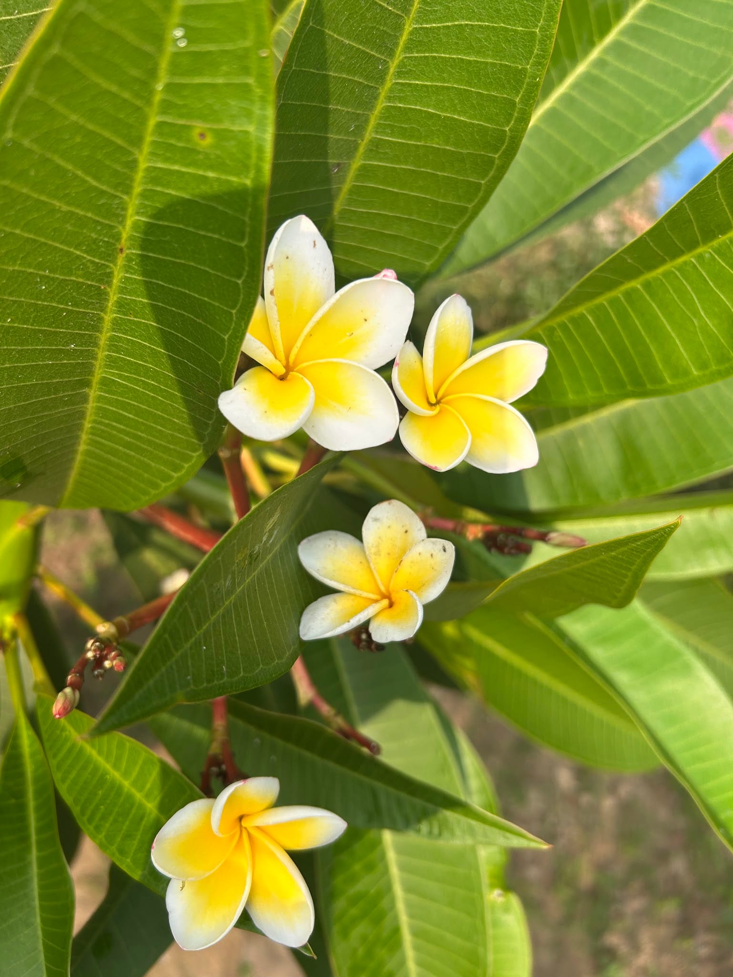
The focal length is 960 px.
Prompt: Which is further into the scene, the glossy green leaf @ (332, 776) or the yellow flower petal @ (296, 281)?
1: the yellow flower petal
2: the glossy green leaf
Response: 2

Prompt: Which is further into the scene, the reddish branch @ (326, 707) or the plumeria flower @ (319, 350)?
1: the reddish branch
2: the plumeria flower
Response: 1

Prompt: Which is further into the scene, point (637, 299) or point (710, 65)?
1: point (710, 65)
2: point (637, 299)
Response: 1

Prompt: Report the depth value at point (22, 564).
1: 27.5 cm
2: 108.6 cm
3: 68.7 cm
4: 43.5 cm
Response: 4

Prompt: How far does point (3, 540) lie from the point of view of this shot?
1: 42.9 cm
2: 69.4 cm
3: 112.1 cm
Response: 1

